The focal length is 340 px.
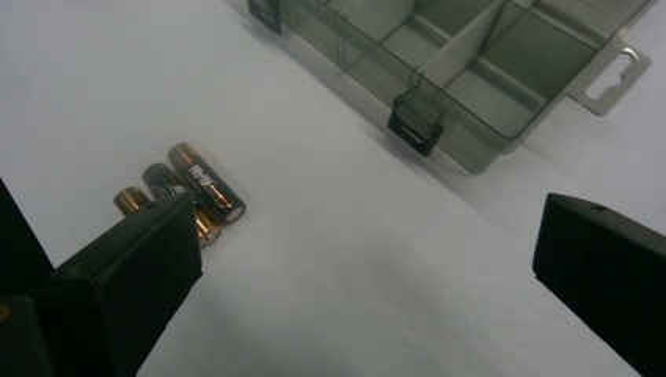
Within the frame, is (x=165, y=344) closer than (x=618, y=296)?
No

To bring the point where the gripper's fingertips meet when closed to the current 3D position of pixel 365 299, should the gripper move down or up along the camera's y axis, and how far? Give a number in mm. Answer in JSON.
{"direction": "down", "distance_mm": 45}

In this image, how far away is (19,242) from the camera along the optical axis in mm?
177

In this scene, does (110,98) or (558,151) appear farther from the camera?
(110,98)

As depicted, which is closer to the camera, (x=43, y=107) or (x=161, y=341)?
(x=161, y=341)

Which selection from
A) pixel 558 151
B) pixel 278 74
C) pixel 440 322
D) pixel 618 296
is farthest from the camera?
pixel 278 74

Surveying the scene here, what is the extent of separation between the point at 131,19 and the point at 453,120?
0.720 feet

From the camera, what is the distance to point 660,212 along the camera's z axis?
6.46 inches

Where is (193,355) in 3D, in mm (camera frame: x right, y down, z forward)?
(-62, 76, 153)

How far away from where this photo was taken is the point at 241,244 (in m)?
0.170

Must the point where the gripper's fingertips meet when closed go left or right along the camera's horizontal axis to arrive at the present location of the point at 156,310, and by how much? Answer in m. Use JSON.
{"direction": "left", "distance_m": 0.045}

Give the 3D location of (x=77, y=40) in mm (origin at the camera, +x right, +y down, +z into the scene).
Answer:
(-167, -97, 223)

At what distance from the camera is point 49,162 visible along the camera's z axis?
0.192 m

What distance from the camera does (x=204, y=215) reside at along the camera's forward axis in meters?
0.164

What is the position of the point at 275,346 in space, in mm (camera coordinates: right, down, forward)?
(-25, 71, 152)

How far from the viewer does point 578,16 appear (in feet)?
0.675

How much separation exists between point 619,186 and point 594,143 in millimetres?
25

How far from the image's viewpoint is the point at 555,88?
17.9cm

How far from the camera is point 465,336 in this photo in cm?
15.0

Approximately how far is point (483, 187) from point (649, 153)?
89 mm

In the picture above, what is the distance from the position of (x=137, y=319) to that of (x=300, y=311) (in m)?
0.101

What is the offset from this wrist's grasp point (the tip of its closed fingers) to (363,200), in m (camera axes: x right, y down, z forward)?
(0.007, 0.000, 0.062)

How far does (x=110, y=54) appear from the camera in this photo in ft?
0.712

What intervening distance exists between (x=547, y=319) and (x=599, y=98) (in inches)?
3.95

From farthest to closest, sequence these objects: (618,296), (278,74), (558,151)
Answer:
(278,74) > (558,151) > (618,296)

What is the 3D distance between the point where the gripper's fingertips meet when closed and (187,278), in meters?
0.055

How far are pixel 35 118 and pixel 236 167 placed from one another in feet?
0.428
